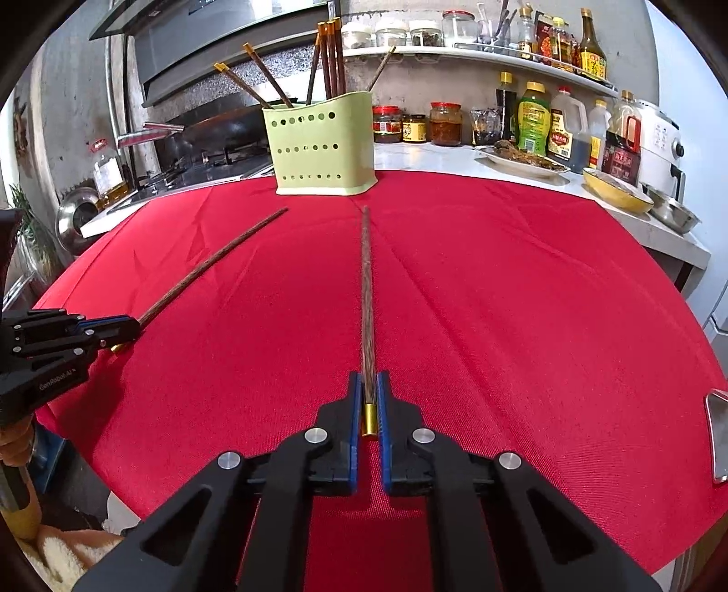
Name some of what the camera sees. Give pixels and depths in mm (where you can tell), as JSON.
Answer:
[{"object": "metal bowl", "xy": [674, 211]}, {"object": "pale green perforated holder", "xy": [323, 145], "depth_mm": 304}, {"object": "yellow dish", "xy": [614, 187]}, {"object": "red cloth", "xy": [522, 296], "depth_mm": 178}]

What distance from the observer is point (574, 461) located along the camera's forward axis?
0.092 meters

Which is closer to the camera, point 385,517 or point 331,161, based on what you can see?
point 385,517

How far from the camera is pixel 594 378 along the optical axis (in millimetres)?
122

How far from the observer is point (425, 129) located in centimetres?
67.1

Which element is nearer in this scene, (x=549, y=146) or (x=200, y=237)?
(x=200, y=237)

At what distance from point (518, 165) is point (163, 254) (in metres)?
0.597

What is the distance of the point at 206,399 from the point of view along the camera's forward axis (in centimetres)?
13.2

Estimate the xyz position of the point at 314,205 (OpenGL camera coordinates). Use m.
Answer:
(-0.064, 0.128, -0.320)

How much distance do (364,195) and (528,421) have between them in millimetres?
310

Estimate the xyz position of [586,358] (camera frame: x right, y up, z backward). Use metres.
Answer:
(0.136, -0.029, -0.133)

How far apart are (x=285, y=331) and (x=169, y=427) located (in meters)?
0.094

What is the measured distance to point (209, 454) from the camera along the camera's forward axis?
108mm

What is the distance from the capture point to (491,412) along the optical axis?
11.9 centimetres

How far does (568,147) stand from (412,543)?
0.877m

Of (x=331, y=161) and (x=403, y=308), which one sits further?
(x=331, y=161)

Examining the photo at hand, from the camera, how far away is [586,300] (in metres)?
0.170

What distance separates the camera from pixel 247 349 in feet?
0.519
